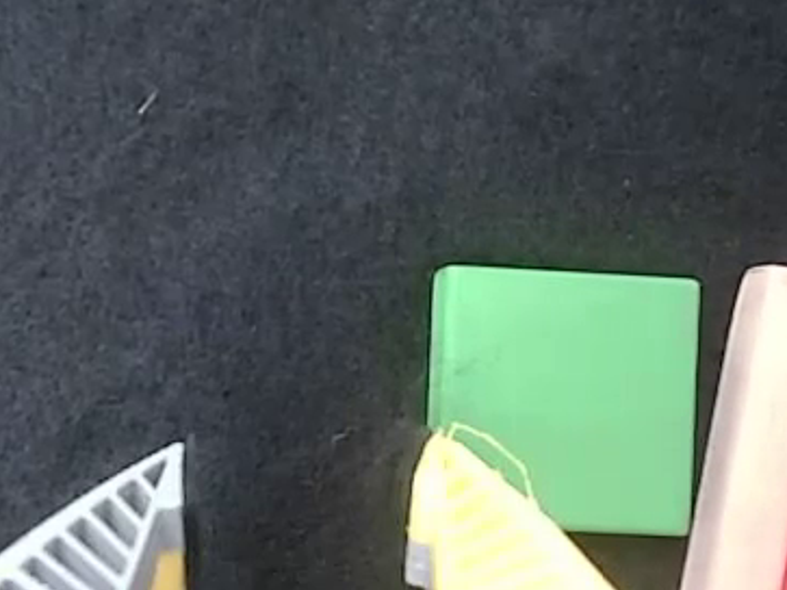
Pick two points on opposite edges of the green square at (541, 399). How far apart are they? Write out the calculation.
Actual size ~ 3.5 cm
Endpoints: (428, 395), (697, 405)
Size in the image = sqrt((697 - 428)**2 + (405 - 395)**2) = 269 px
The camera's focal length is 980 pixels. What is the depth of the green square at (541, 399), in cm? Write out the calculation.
Distance = focal length * actual size / size in the image = 980 * 3.5 / 269 = 12.8 cm
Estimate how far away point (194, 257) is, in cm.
13.8
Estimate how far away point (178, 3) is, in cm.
13.9
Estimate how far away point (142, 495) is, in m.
0.119
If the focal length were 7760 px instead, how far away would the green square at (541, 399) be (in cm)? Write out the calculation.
Distance = focal length * actual size / size in the image = 7760 * 3.5 / 269 = 101.0 cm
